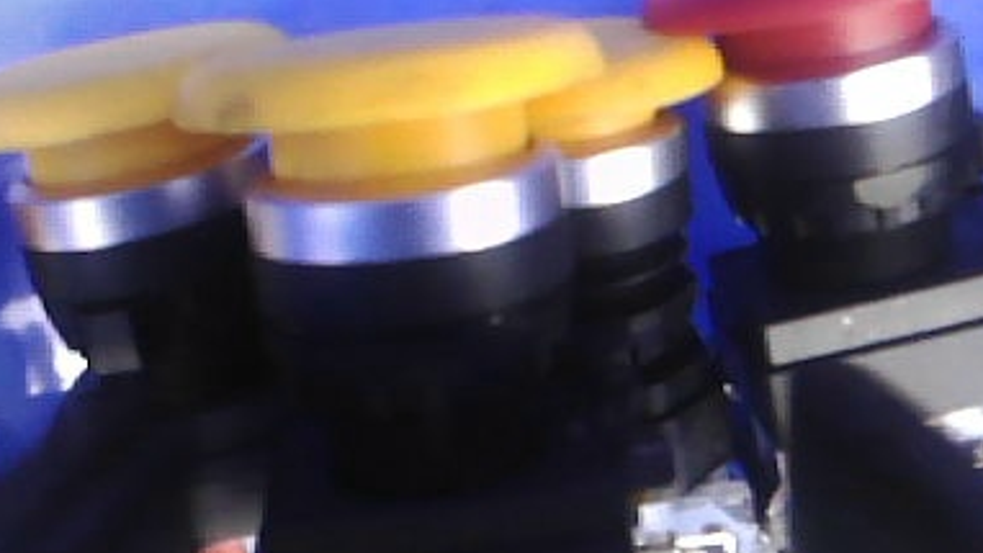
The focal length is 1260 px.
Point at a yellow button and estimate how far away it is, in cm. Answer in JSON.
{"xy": [402, 99], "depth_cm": 10.0}
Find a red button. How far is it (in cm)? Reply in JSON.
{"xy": [814, 1], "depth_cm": 12.9}
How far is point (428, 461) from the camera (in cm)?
10.7
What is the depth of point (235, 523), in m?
0.13
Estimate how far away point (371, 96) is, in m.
0.10
